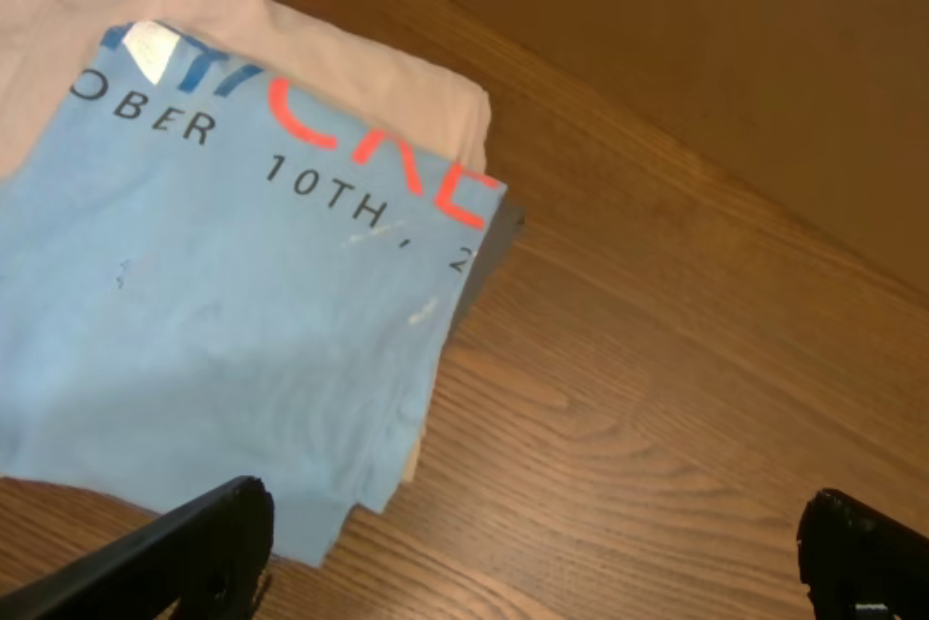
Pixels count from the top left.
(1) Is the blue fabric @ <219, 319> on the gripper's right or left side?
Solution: I'd say left.
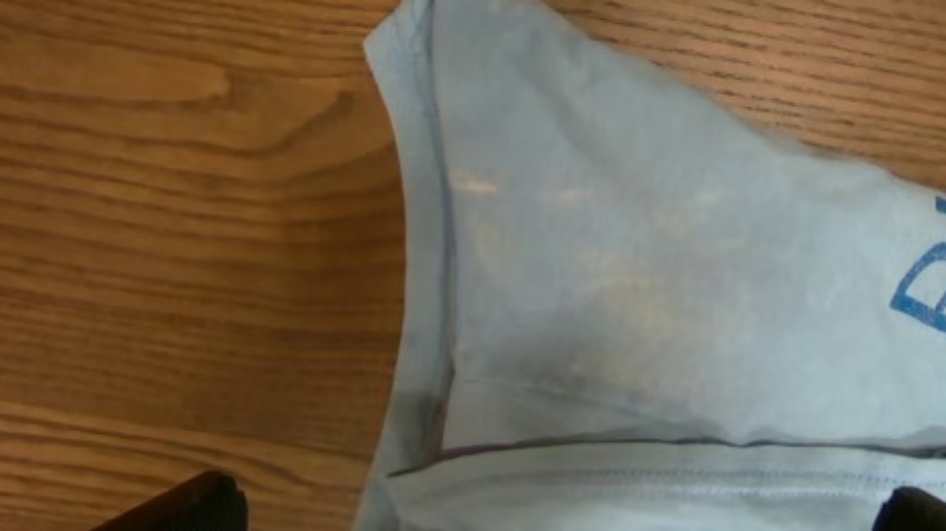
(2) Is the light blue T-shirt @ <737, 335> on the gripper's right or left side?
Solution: I'd say right.
